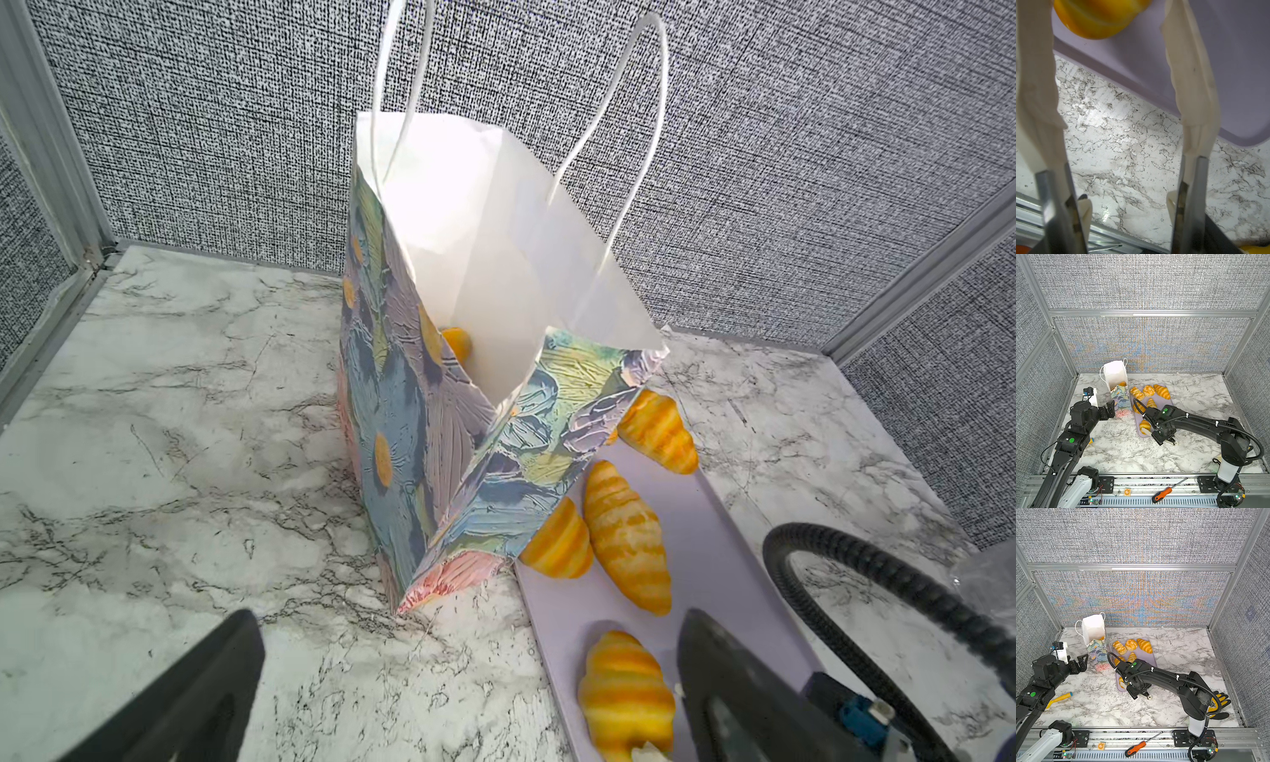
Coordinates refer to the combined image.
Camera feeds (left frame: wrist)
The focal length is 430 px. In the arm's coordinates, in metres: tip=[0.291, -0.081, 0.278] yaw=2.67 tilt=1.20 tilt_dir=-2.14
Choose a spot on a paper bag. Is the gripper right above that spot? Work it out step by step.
Paper bag: pixel (432, 429)
Going straight down, the gripper lands at: (363, 740)
Gap right in the image: about 0.002 m
Gap up in the image: about 0.101 m
Image right, in the arm's axes = (cos(yaw), sin(yaw)) = (cos(2.67), sin(2.67)) = (-0.891, 0.454)
Image up, in the arm's axes = (-sin(yaw), cos(yaw)) = (-0.454, -0.891)
Move = gap right * image right + gap up * image up = 0.002 * (-0.891, 0.454) + 0.101 * (-0.454, -0.891) = (-0.048, -0.089) m
Goal = tip + move = (0.291, -0.081) + (-0.048, -0.089) = (0.243, -0.170) m
Distance to move = sqrt((-0.048)^2 + (-0.089)^2) = 0.101 m
Lined up (within 0.02 m)? 0.101 >= 0.02, so no
